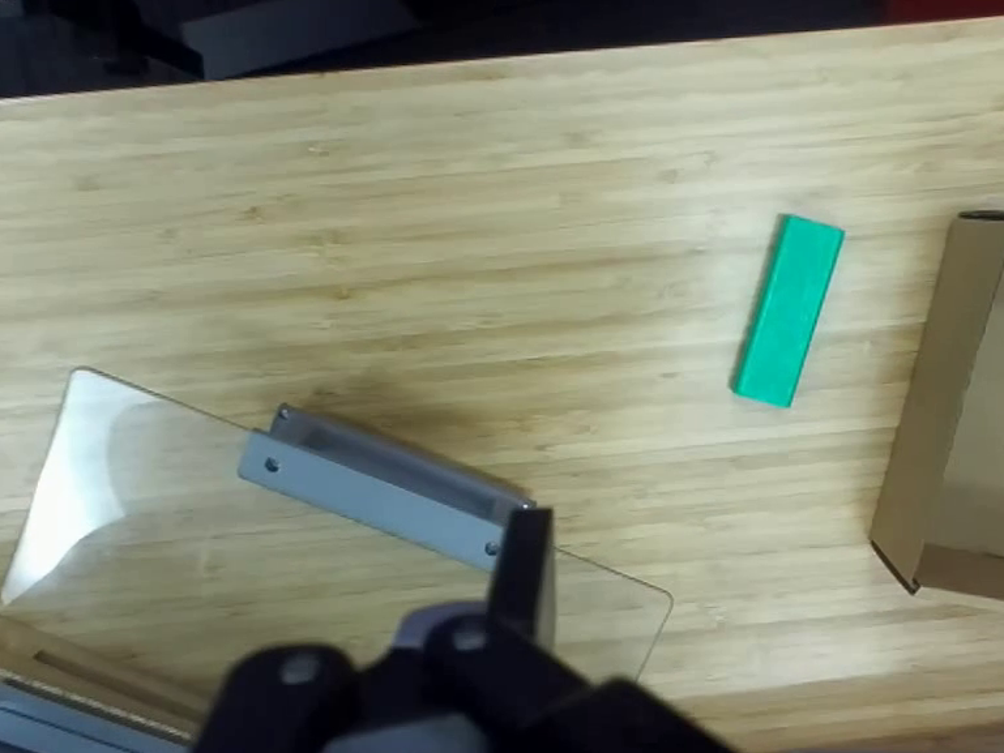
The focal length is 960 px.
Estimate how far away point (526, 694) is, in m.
0.10
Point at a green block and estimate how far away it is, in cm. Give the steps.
Position in the image: (807, 239)
Edge pixels: (759, 399), (814, 223)
Apparent span = √((814 − 759)² + (399 − 223)²) = 184 px
Actual span ≈ 9.0 cm
Distance from the camera = focal length × actual span / apparent span = 960 × 9.0 / 184 = 47.0 cm
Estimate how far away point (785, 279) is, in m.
0.47
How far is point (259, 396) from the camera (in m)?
0.48
